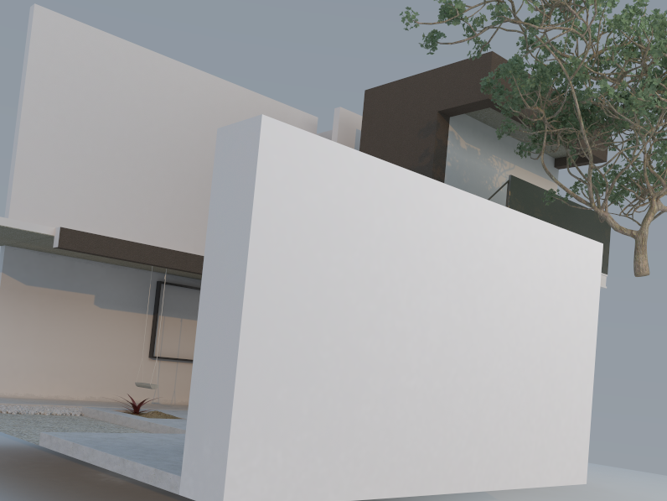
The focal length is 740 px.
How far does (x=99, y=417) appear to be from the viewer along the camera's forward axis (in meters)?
9.08

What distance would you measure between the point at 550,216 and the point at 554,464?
20.3 ft

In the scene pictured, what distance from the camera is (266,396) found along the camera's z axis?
446cm

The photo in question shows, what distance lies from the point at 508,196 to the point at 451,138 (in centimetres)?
158

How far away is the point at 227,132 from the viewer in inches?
190

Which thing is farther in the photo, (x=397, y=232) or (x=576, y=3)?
(x=576, y=3)

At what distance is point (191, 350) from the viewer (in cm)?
1277

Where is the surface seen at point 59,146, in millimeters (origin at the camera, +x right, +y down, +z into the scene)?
(-4146, -1560, 11530)

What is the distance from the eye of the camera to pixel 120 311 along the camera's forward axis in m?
12.0

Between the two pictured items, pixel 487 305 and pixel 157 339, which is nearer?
pixel 487 305

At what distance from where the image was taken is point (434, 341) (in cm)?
553

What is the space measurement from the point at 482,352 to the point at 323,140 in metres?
2.24

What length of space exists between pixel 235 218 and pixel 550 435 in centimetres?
372

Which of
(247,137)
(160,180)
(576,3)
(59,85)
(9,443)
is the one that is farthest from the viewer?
(160,180)

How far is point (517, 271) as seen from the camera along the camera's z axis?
630 centimetres

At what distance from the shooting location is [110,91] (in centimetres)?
1215

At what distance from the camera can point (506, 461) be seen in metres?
6.08

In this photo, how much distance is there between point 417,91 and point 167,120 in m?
4.22

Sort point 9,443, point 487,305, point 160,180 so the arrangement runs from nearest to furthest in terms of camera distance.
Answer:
point 487,305 < point 9,443 < point 160,180

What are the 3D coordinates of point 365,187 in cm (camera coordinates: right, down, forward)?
(22, -43, 513)

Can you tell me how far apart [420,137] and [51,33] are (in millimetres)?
5843

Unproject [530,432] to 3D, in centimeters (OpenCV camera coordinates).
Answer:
(173, 159, 634)

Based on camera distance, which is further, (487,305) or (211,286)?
(487,305)
